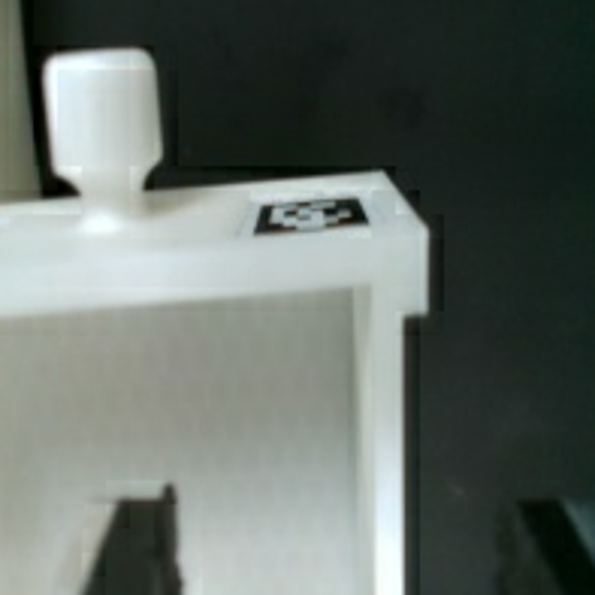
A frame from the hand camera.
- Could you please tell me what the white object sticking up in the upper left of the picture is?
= It is a white knob attached to the front of what looks like a drawer.
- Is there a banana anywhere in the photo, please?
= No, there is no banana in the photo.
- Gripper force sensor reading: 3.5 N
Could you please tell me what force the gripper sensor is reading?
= 3.5 N
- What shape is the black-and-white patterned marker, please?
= It is square, though it looks slanted from this angle.
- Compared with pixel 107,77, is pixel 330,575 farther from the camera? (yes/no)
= yes
